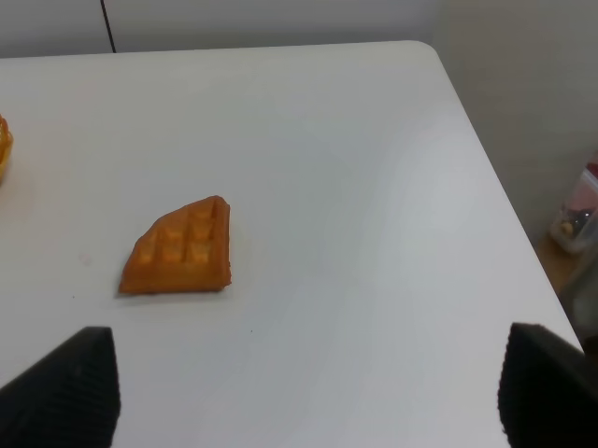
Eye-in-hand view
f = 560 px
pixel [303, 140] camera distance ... 58.2 centimeters
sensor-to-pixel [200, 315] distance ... 43.8 centimeters
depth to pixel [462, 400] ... 39.2 centimeters
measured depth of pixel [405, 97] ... 63.0 centimeters
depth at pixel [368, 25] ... 73.5 centimeters
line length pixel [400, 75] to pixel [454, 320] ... 33.5 centimeters
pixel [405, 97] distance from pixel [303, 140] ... 13.6 centimeters
